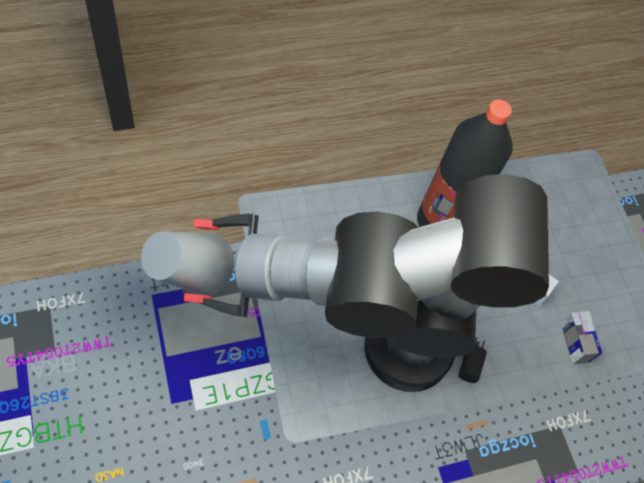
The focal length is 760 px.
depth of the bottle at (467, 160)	1074mm
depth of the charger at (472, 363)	1145mm
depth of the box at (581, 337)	1174mm
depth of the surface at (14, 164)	2180mm
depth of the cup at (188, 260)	954mm
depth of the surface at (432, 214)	1225mm
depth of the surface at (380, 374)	1133mm
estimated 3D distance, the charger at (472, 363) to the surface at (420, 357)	104mm
